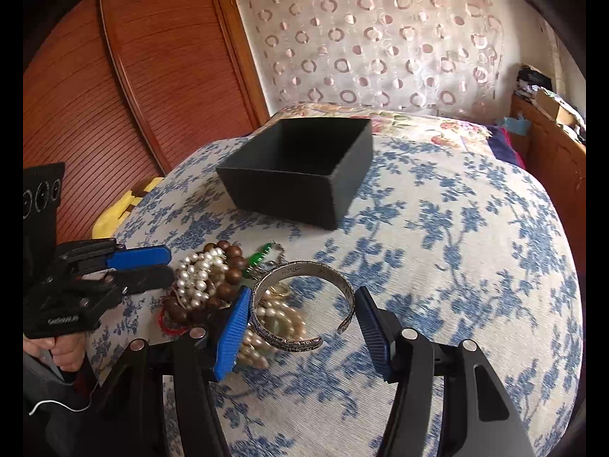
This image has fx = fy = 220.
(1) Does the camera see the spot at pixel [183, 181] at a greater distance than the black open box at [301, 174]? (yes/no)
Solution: Yes.
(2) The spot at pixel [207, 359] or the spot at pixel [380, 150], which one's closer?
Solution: spot at pixel [207, 359]
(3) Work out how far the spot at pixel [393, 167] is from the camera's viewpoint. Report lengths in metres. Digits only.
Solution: 0.235
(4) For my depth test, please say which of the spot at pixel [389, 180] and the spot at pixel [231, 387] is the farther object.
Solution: spot at pixel [389, 180]
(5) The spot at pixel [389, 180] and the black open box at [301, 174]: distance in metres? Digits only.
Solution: 0.119
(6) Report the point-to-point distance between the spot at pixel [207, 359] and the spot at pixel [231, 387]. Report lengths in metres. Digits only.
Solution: 0.081
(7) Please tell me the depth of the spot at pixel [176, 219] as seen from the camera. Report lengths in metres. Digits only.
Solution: 0.265
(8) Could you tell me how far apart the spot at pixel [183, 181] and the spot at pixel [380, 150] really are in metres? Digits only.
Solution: 0.333
